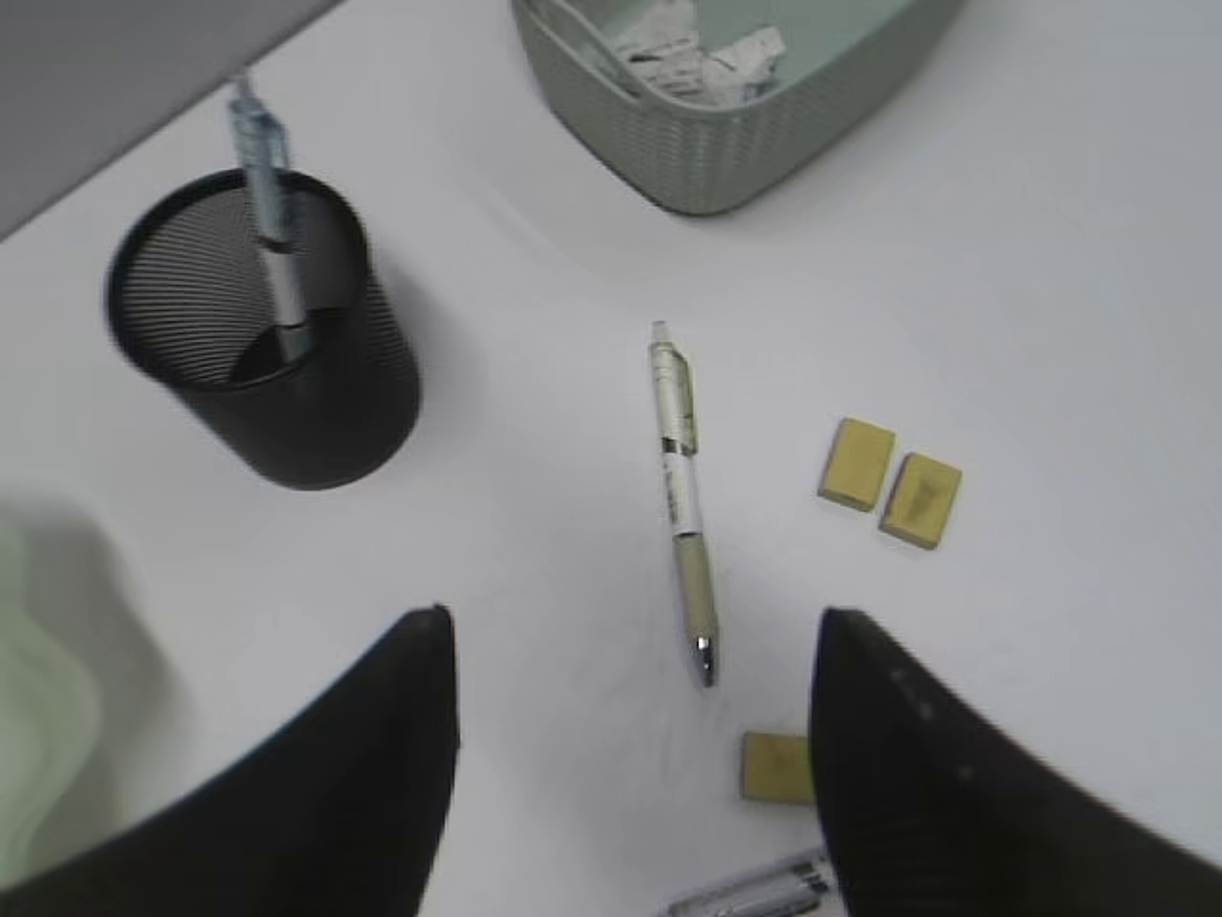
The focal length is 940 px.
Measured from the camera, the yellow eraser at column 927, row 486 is thirty-six centimetres away.
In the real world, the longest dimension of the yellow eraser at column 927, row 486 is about three centimetres.
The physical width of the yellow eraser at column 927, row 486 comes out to two centimetres.
